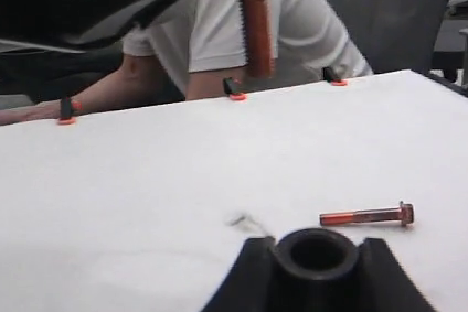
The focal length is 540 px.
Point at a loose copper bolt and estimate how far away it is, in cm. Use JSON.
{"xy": [367, 214], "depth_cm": 42.4}
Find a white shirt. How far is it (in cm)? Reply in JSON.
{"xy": [211, 36], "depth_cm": 72.6}
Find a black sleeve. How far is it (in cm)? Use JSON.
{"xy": [311, 305], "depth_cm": 10.2}
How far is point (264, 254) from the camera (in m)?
0.103
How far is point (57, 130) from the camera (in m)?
0.567
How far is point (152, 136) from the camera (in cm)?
56.3
